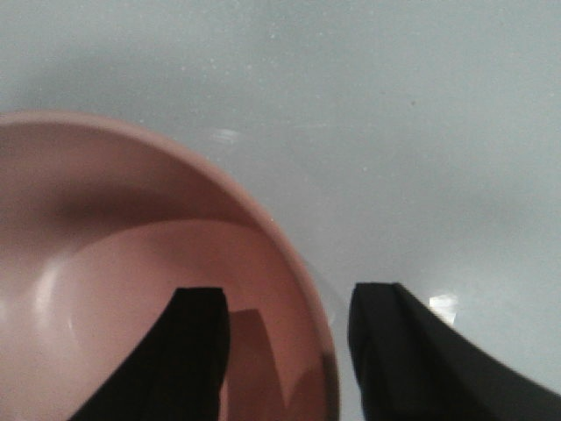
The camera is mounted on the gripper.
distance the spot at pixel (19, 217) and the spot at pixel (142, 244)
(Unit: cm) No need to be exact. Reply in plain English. approx 4 centimetres
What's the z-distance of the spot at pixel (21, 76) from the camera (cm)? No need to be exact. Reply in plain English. I'd say 16 centimetres.
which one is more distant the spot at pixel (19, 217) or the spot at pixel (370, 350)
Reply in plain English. Probably the spot at pixel (19, 217).
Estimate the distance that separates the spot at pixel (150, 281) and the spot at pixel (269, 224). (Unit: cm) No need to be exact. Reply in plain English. ~5 centimetres
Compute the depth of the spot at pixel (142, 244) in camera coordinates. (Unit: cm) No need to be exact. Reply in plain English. It's about 15 centimetres away.
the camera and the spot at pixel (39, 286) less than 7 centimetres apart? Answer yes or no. no
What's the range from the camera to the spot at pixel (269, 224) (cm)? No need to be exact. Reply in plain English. Looks like 14 centimetres.
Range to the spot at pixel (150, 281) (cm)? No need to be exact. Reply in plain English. The camera is 15 centimetres from the spot at pixel (150, 281).
